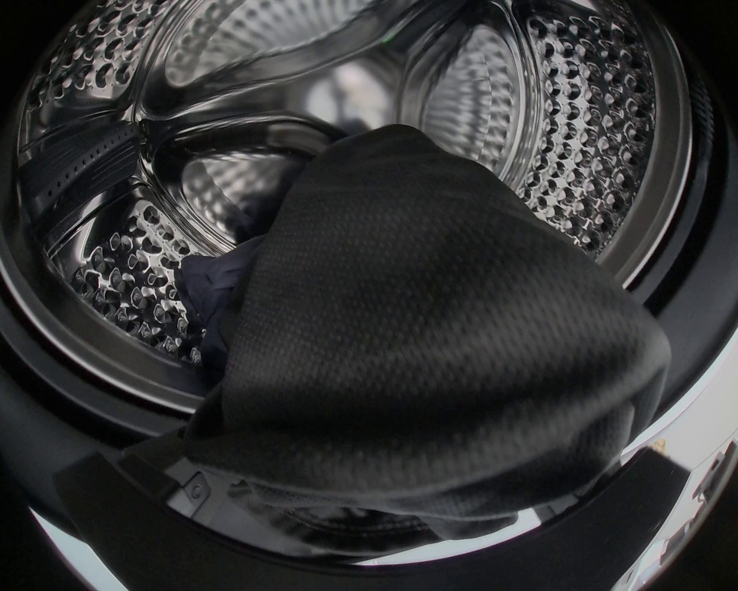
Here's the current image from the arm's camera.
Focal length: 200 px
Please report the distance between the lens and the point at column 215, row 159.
6.2 inches
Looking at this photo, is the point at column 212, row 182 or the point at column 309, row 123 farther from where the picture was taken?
the point at column 212, row 182
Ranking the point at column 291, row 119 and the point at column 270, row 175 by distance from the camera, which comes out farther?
the point at column 270, row 175
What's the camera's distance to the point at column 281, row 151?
6.5 inches
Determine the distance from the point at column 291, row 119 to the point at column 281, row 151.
1.3 inches
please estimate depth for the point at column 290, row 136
6.1 inches
